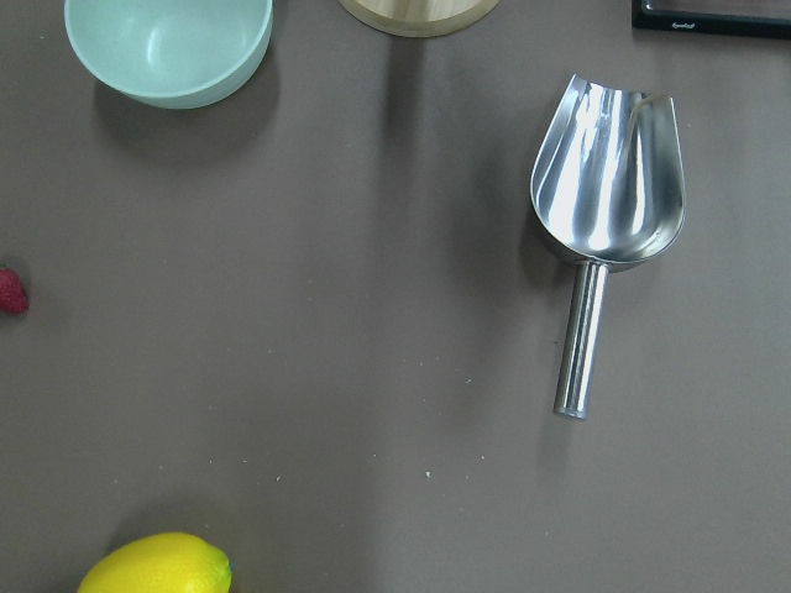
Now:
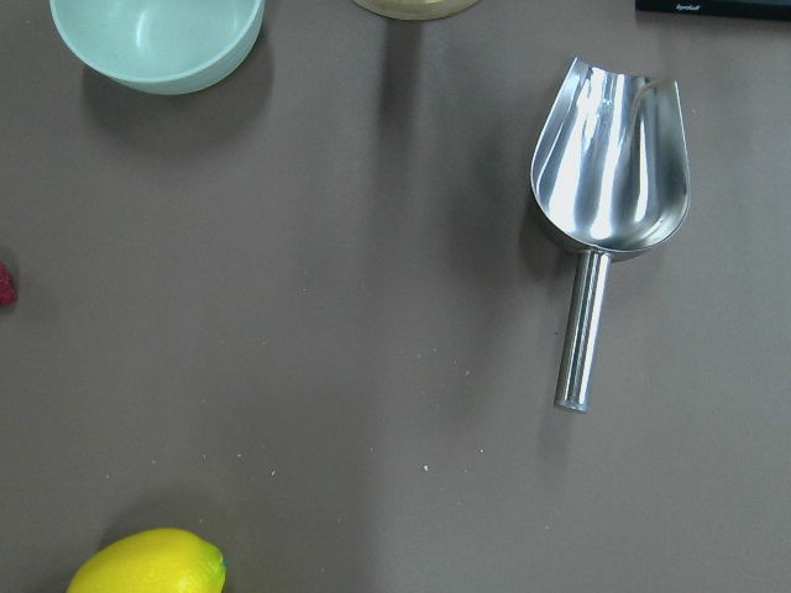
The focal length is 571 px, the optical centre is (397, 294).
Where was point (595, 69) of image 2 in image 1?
[593, 85]
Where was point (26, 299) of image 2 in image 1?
[37, 308]
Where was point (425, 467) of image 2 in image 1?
[427, 473]
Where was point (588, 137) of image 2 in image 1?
[587, 150]
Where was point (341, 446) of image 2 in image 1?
[345, 452]
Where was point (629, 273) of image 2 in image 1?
[627, 283]
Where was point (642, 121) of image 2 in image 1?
[638, 135]
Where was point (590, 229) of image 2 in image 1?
[588, 240]
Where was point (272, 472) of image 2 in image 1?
[277, 478]
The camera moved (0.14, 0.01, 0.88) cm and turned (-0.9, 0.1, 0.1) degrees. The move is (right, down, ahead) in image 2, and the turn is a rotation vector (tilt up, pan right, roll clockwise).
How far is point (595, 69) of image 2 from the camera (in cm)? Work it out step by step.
Same point in image 1: (593, 85)
Lens distortion: small
Corrected for the turn = (593, 85) rotated by (0.9, -0.1, -0.1) degrees = (593, 75)
Disparity in y = 75 − 69 = 6 px, too small to triangulate
Estimated depth ≈ 38.3 cm
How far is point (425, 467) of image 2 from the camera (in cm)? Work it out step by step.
Same point in image 1: (427, 473)
Lens distortion: small
Corrected for the turn = (427, 473) rotated by (0.9, -0.1, -0.1) degrees = (426, 463)
Disparity in y = 463 − 467 = -4 px, too small to triangulate
Estimated depth ≈ 36.4 cm
